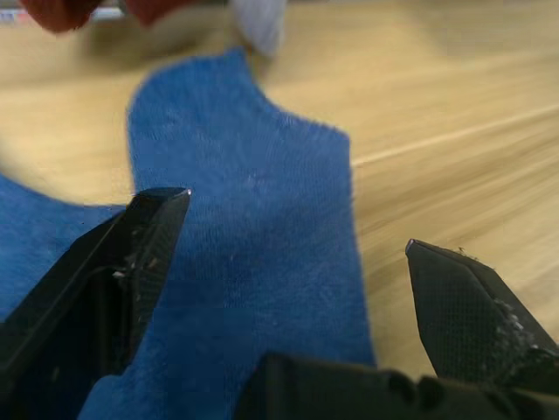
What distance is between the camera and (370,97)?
186mm

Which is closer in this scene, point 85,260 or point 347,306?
point 85,260

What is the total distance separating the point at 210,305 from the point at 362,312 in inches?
2.13

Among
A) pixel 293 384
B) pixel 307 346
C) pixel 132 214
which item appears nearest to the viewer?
pixel 293 384

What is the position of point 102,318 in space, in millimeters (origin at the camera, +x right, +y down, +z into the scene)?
(-33, 20, 64)

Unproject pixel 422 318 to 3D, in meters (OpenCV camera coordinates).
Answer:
(0.039, 0.030, 0.094)

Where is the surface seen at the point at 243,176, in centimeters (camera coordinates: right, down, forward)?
(-1.4, -1.3, 13.7)

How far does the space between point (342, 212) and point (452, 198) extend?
0.064 m

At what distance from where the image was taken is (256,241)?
0.418 feet

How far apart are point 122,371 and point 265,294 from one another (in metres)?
0.058

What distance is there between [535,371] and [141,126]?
0.138 meters

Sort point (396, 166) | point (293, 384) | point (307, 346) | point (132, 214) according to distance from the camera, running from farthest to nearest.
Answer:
point (396, 166)
point (307, 346)
point (132, 214)
point (293, 384)

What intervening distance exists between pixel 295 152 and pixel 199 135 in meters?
0.040

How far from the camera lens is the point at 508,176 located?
0.180m

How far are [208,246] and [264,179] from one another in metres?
0.035

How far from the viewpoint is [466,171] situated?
177 millimetres

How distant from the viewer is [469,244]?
0.158 metres

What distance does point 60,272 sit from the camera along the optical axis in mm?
61

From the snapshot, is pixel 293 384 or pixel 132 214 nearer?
pixel 293 384

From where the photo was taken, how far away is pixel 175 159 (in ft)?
0.432

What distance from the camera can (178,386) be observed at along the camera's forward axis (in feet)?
0.326

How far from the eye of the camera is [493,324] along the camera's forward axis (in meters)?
0.068

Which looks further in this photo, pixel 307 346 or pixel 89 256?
pixel 307 346
